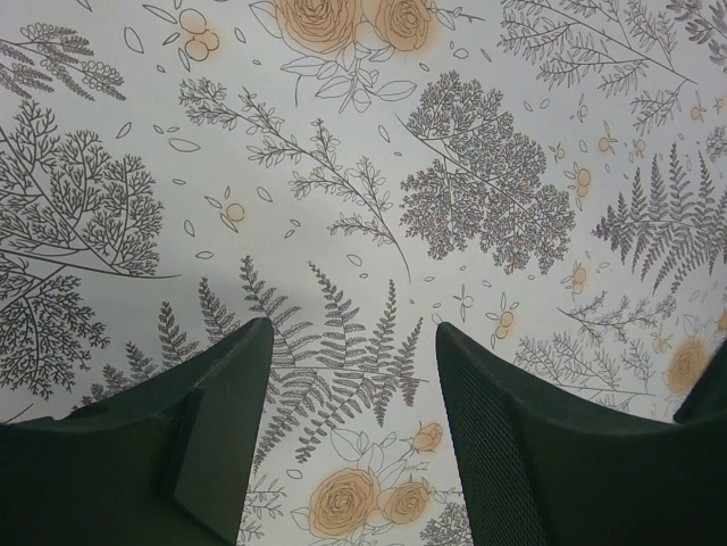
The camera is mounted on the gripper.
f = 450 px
Question: Depth to point (x=379, y=344), please. No need to be exact.
Answer: 22 centimetres

Question: farther from camera: point (x=618, y=302) or point (x=317, y=66)?
Answer: point (x=618, y=302)

Question: Given point (x=378, y=155) and point (x=545, y=225), return the one farther from the camera.
Answer: point (x=545, y=225)

Question: Point (x=384, y=58) — depth? No need to be exact.
Answer: 20 centimetres

Question: Compute the norm of the vector from point (x=378, y=155) to point (x=384, y=58). No need to be exact.
Answer: 4 centimetres

